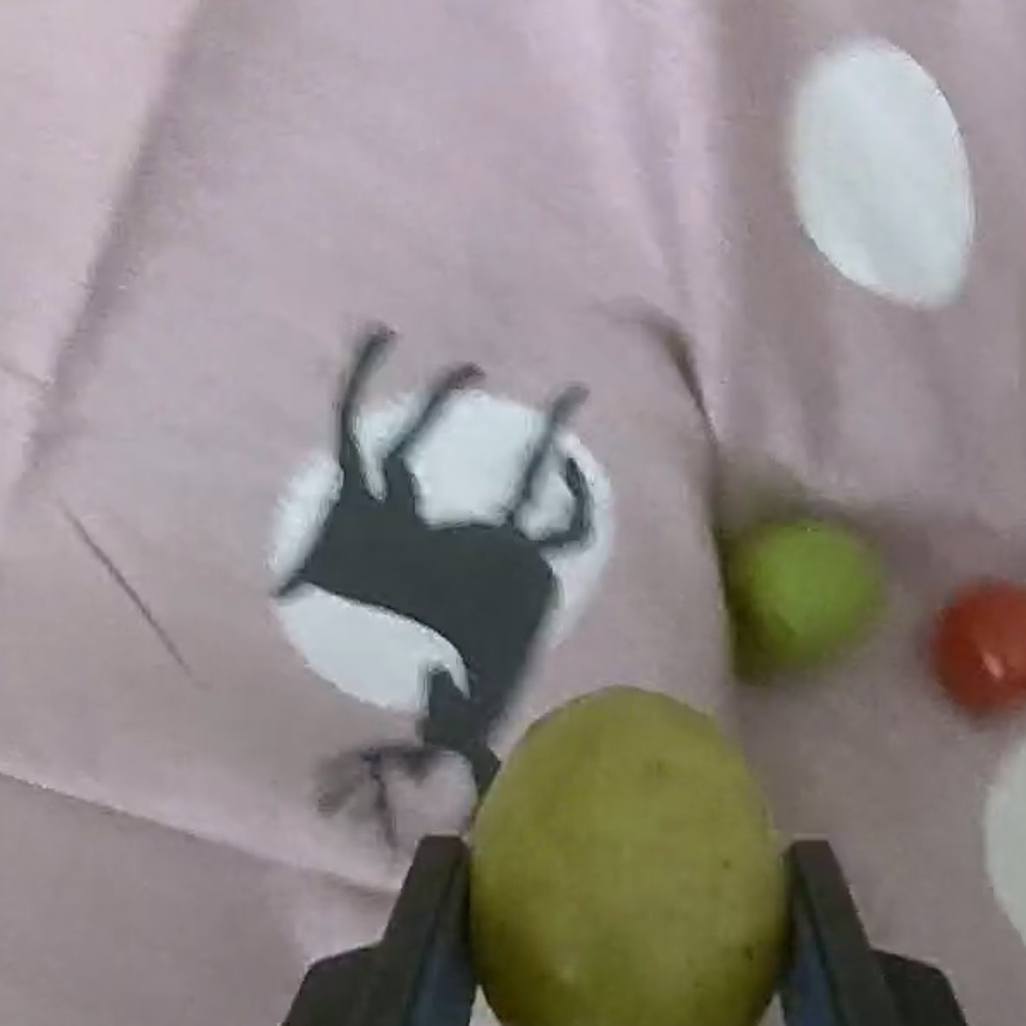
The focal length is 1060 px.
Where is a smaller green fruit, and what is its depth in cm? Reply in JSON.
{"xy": [804, 593], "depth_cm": 21.9}
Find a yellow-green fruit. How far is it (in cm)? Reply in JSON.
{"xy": [629, 885], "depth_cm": 10.0}
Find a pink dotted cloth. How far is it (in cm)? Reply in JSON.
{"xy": [35, 343], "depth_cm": 19.3}
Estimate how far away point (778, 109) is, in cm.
22.8
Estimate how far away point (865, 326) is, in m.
0.24
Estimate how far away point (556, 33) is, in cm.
21.0
